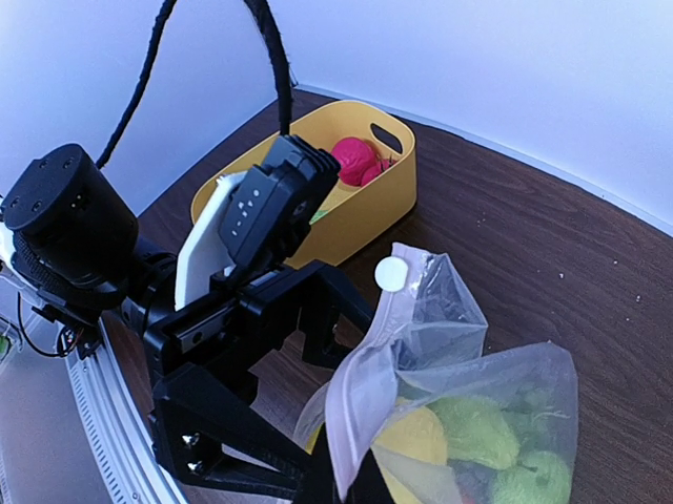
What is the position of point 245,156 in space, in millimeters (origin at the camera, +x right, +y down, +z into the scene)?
(-150, -145, 532)

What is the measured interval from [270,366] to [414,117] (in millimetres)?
523

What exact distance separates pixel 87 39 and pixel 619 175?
1008 millimetres

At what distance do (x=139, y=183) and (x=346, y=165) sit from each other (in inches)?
22.10

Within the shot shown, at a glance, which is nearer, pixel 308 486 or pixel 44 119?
pixel 308 486

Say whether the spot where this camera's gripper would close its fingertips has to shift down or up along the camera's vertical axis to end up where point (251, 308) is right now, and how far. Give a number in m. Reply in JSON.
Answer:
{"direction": "up", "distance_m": 0.027}

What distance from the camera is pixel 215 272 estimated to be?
0.506 feet

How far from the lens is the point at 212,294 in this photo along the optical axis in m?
0.16

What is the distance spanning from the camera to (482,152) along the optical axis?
0.55m

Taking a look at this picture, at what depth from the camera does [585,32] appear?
0.31m

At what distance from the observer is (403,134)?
1.532 feet

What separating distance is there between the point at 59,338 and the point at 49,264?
68.8 centimetres

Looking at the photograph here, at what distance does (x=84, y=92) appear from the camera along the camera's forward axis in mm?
578

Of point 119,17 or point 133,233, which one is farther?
point 119,17

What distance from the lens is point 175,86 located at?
72.5 centimetres

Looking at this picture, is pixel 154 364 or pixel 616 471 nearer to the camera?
pixel 154 364

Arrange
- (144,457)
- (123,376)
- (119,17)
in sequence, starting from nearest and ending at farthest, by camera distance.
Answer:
(144,457), (123,376), (119,17)

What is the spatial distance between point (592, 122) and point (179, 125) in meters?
0.85

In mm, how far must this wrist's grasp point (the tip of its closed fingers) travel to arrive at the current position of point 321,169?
91

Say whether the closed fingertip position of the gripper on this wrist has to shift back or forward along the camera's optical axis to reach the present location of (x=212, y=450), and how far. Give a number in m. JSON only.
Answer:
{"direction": "forward", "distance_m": 0.035}

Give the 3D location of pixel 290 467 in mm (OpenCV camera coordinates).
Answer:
(-18, 76, 108)

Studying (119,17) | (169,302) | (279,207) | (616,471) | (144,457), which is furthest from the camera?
(119,17)

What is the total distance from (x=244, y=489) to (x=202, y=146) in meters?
0.88

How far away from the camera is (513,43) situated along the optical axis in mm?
405

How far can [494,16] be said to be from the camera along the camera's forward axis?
393 millimetres

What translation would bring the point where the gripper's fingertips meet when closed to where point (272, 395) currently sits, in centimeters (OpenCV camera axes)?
(-8.8, 12.9, 32.7)

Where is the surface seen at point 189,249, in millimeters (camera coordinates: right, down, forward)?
(-65, 0, 143)
